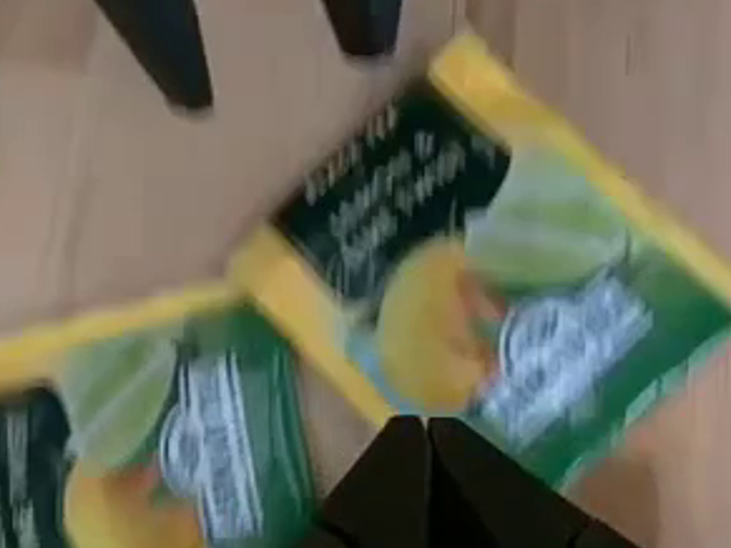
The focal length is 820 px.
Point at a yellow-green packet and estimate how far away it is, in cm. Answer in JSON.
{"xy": [471, 270], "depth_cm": 15.1}
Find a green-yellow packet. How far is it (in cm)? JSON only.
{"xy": [124, 466], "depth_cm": 15.6}
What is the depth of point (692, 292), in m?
0.143
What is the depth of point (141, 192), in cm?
17.3
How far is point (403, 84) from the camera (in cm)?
16.6
